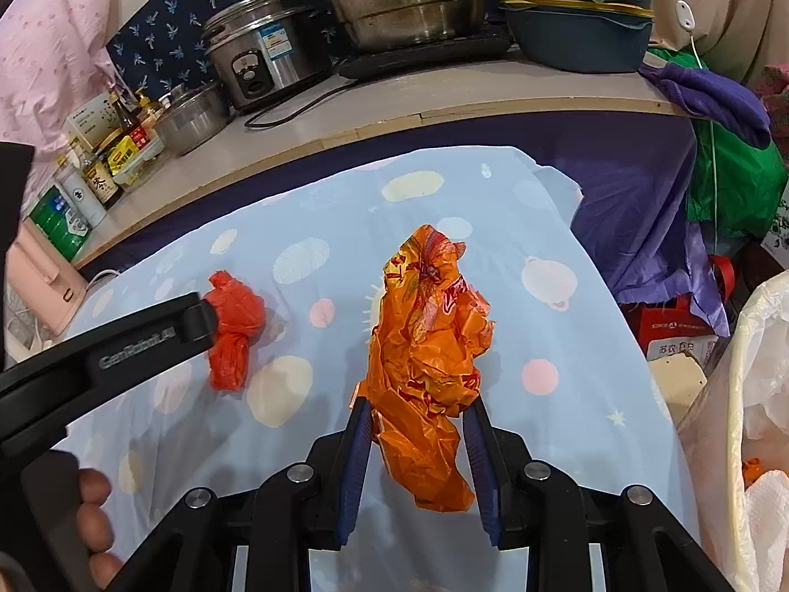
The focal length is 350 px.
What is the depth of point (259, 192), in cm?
38.4
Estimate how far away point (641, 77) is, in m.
0.325
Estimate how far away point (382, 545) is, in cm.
13.0
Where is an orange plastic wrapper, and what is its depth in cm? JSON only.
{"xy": [427, 340], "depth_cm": 10.7}
